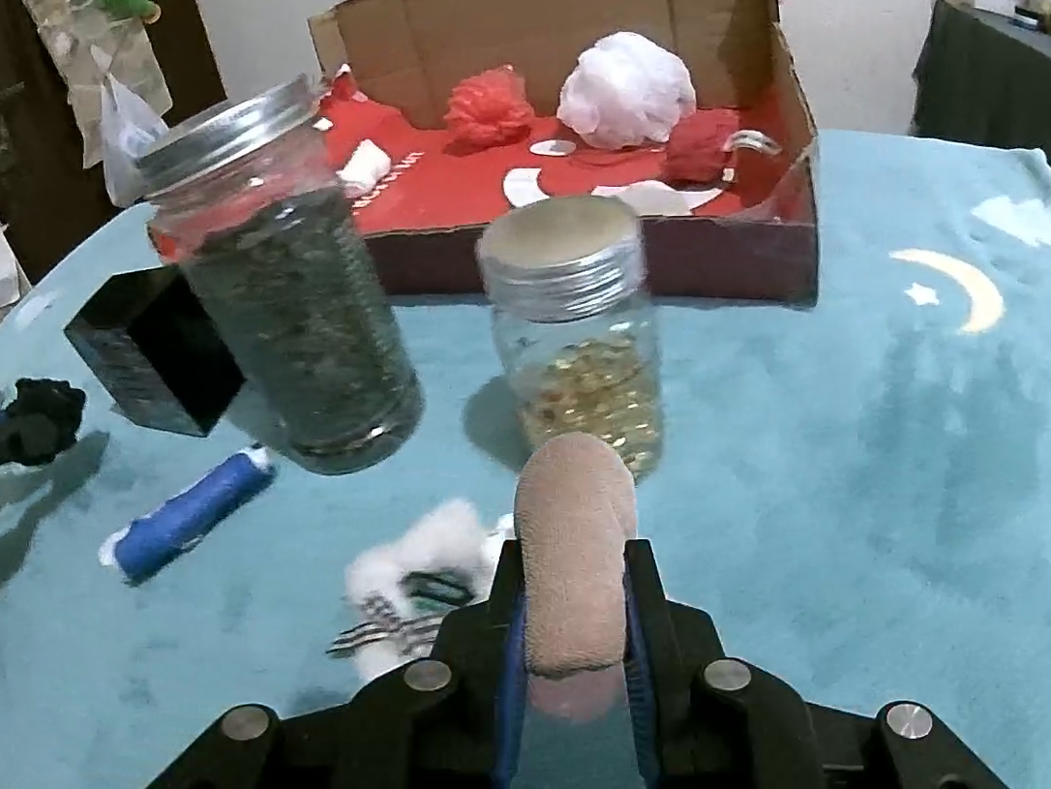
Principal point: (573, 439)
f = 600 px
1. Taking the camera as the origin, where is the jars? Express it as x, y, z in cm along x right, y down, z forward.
-8.1, -3.2, 15.5
